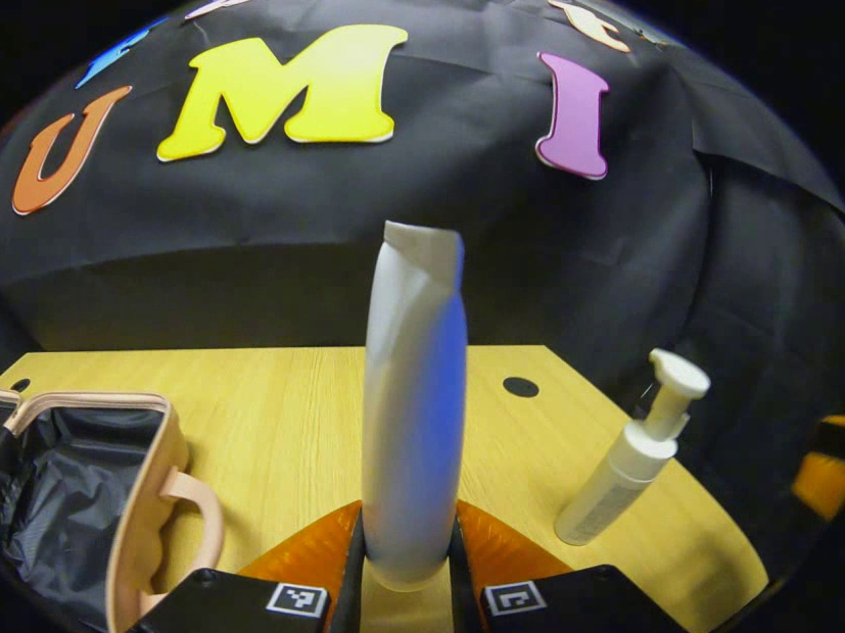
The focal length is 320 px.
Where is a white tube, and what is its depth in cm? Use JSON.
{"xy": [416, 353], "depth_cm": 8.1}
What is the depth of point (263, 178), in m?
0.315
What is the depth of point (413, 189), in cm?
36.7
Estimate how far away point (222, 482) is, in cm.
22.9
